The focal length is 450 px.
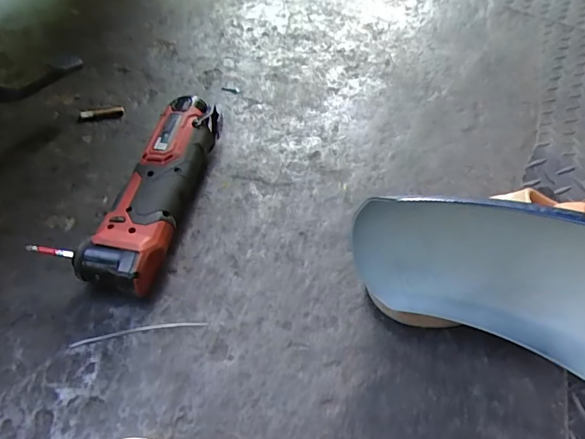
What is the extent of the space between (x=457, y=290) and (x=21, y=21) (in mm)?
680

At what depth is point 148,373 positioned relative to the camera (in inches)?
14.32

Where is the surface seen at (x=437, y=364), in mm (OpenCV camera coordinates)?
(122, 122, 380)

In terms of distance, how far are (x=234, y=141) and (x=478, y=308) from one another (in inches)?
12.41

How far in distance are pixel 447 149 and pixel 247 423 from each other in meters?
0.384

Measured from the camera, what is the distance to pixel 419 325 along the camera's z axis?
39.6 cm

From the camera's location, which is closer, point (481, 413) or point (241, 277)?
point (481, 413)

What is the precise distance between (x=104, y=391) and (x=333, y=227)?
25.1 centimetres

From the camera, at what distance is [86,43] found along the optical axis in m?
0.606

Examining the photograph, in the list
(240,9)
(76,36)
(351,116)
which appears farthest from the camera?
(240,9)

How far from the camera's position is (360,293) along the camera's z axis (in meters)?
0.418

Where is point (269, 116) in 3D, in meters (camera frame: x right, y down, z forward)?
(-0.028, -0.126, 0.553)

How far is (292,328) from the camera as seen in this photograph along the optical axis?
39.5cm

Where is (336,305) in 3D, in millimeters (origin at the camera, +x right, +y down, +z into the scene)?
(40, 78, 410)

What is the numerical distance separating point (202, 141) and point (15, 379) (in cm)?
26.7

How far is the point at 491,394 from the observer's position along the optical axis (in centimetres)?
36.7

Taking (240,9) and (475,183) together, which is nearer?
(475,183)

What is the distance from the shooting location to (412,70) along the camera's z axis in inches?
24.98

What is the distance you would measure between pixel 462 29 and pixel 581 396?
1.904 feet

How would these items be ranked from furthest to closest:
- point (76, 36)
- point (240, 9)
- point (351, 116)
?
point (240, 9), point (76, 36), point (351, 116)

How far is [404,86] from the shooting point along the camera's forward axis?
0.610 metres

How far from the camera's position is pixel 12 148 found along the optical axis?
0.494 meters

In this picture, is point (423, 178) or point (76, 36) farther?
point (76, 36)
